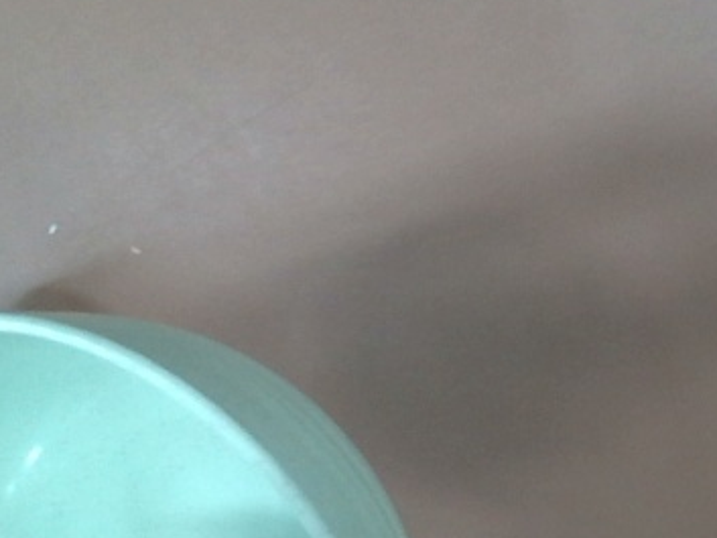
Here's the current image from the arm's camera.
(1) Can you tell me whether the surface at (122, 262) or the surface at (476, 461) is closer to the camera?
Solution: The surface at (476, 461) is closer.
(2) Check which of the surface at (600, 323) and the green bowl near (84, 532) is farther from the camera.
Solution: My answer is the surface at (600, 323).
